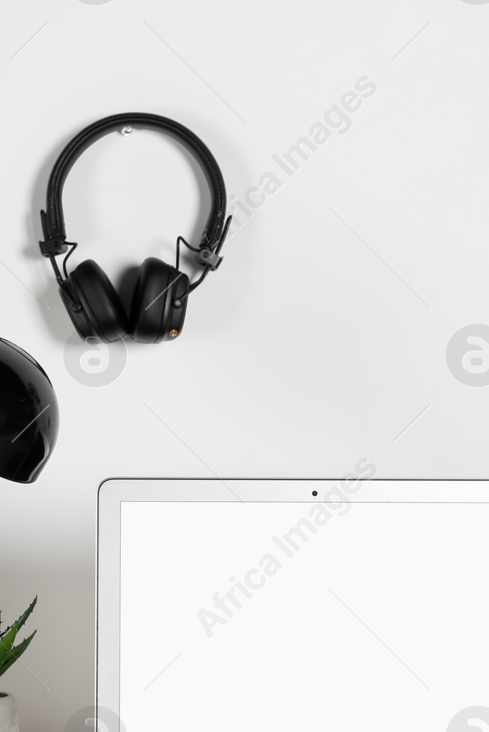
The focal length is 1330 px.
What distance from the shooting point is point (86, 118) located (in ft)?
4.97

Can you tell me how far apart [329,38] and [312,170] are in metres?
0.14

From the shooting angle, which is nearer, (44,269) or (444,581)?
(444,581)

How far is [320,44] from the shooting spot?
4.96 ft

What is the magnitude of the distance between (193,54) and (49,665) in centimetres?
69

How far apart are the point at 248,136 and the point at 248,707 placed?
2.09 ft

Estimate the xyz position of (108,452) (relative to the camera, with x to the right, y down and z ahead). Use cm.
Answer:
(-15, 10, 147)

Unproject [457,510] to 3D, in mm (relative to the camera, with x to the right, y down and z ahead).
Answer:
(204, 138, 1258)

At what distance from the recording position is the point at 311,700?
1.23m

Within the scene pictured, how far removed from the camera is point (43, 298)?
1.49 meters

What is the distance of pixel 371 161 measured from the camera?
150cm

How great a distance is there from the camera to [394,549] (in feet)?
4.11

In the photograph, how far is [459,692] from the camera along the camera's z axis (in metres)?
1.22

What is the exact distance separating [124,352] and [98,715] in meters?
0.43

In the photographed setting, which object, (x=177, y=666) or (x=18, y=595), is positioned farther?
(x=18, y=595)

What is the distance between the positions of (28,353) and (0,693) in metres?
0.36

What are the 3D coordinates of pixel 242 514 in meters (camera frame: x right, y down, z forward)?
(0.00, 0.14, 1.26)

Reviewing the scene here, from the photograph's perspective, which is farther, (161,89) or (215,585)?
(161,89)

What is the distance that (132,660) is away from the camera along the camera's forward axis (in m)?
1.24

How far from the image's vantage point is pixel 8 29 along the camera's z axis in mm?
1531

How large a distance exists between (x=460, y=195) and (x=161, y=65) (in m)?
0.36
